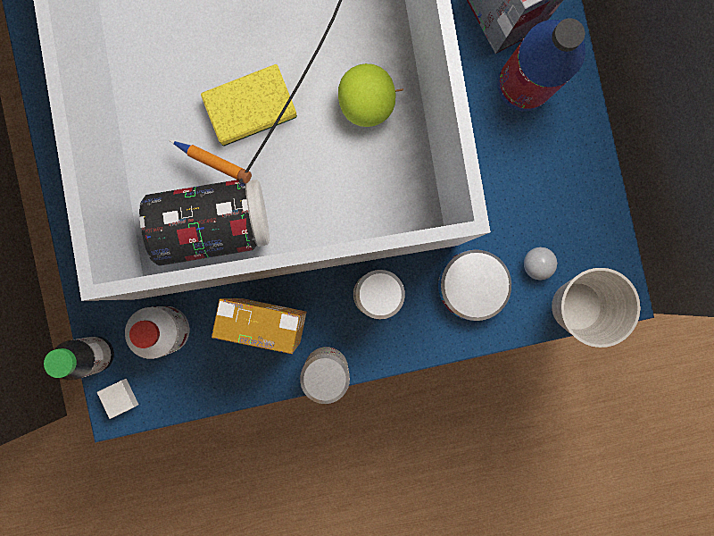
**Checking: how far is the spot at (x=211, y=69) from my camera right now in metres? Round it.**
1.03

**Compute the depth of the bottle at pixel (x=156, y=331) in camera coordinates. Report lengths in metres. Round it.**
0.91

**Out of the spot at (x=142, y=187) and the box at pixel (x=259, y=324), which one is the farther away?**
spot at (x=142, y=187)

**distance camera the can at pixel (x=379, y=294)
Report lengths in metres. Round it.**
0.90

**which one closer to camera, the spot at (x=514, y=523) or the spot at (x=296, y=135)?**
spot at (x=296, y=135)

